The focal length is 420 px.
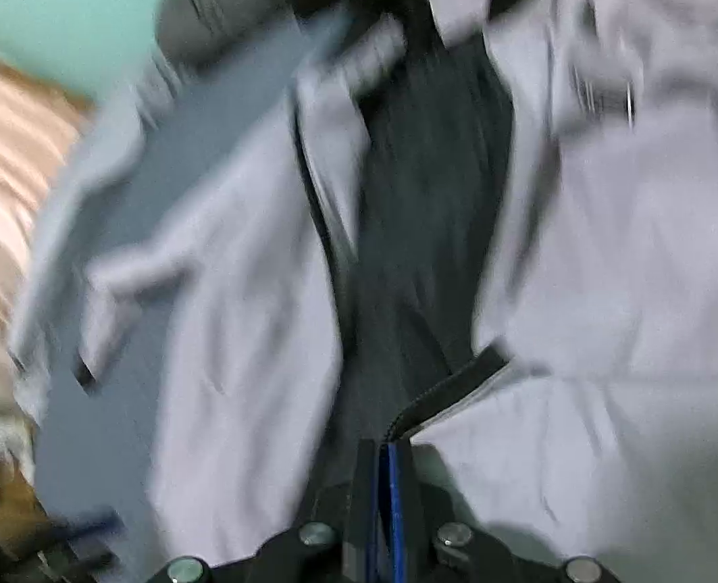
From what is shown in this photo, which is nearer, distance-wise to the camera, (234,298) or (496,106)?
(496,106)

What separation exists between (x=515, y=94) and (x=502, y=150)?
0.153 feet

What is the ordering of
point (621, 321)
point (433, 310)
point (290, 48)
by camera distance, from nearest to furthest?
point (621, 321) < point (433, 310) < point (290, 48)

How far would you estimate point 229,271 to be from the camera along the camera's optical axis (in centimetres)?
33.9

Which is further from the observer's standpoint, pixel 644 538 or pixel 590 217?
pixel 590 217

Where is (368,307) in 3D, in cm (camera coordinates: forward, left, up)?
(25.2, -0.6, -0.9)

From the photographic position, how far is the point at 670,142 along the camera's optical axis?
158 mm

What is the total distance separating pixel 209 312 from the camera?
337 mm

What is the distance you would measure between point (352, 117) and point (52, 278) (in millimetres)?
884

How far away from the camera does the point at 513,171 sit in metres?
0.219

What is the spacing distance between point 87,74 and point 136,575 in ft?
6.181

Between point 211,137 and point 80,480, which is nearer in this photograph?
point 80,480

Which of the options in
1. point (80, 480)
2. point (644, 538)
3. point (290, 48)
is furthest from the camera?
point (290, 48)

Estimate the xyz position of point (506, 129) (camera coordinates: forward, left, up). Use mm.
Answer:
(234, -91, 104)

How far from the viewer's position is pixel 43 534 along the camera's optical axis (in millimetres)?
216

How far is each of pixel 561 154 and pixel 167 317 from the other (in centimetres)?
43.0

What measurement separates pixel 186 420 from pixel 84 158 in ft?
3.954

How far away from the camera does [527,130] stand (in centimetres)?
22.0

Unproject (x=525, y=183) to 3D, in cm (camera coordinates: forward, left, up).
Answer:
(21.3, -9.1, 6.2)

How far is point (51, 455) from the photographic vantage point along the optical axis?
0.587 meters

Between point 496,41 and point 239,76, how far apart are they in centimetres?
59.7

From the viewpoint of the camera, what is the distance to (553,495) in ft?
0.444

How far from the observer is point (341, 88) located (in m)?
0.355
